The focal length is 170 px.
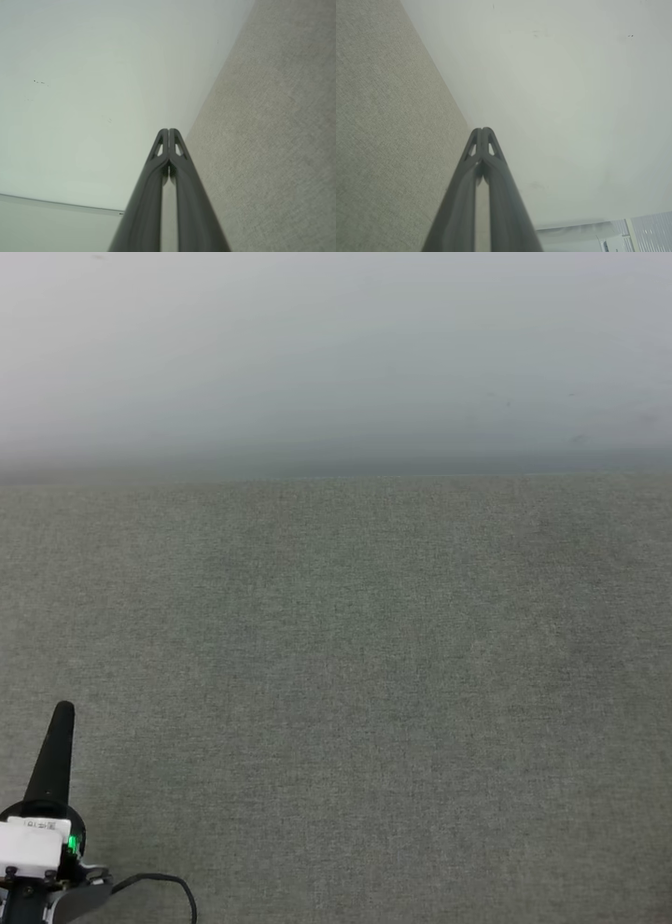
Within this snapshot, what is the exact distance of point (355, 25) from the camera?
17.2 cm

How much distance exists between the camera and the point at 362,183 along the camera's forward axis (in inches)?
5.66

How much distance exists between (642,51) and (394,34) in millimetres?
658

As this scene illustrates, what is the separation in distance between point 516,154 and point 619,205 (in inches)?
24.91

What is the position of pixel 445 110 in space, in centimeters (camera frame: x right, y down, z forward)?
(-11.3, -3.2, 32.5)

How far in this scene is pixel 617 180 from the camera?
2.795 feet

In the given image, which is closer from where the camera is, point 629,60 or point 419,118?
point 419,118

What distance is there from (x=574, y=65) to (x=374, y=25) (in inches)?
20.74

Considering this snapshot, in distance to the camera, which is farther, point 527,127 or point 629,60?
point 527,127

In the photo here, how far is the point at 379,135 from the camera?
17.2cm

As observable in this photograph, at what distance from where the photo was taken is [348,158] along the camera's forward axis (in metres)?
0.137

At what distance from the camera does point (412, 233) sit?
18.4cm

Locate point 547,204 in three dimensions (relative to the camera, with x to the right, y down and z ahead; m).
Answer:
(0.253, 0.458, 1.036)

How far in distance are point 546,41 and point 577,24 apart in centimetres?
9.2

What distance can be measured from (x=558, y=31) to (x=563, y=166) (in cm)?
58.7

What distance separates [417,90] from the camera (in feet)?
0.837

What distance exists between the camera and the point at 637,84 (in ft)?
1.942

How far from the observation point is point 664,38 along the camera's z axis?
1.642 feet

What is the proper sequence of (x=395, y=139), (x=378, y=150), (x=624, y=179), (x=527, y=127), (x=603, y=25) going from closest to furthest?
1. (x=378, y=150)
2. (x=395, y=139)
3. (x=603, y=25)
4. (x=527, y=127)
5. (x=624, y=179)

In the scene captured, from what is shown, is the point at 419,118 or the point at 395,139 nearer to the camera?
the point at 395,139

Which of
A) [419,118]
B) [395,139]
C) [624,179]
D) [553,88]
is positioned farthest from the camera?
[624,179]

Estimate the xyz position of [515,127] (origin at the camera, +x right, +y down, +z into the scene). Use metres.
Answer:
(0.048, 0.004, 0.692)

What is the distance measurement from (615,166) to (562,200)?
350 millimetres
